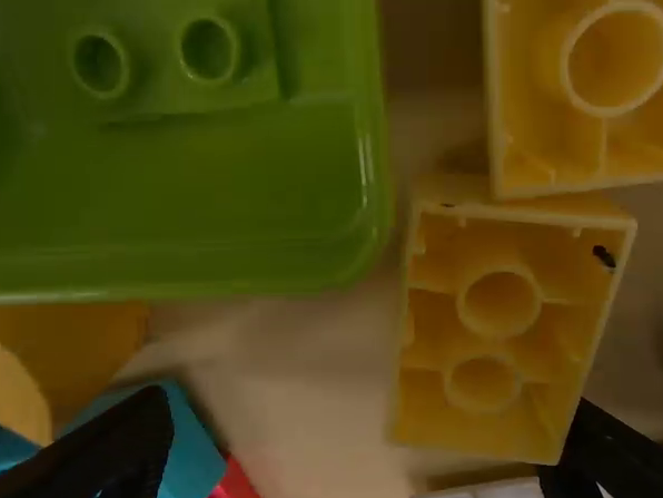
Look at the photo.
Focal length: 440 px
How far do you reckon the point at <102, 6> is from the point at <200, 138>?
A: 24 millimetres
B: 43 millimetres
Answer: A
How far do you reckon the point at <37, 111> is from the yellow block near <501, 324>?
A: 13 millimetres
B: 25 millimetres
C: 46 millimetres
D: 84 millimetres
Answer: D
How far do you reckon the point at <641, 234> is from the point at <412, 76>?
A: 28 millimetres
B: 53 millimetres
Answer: B
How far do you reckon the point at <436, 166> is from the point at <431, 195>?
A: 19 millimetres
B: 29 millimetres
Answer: A
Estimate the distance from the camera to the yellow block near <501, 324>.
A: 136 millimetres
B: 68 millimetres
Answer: B
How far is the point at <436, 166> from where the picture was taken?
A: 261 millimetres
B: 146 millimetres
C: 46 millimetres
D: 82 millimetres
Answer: D
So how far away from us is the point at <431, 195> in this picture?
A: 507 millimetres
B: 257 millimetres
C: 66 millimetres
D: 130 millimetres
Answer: C
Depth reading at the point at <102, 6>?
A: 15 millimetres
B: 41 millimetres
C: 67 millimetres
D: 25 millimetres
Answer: C
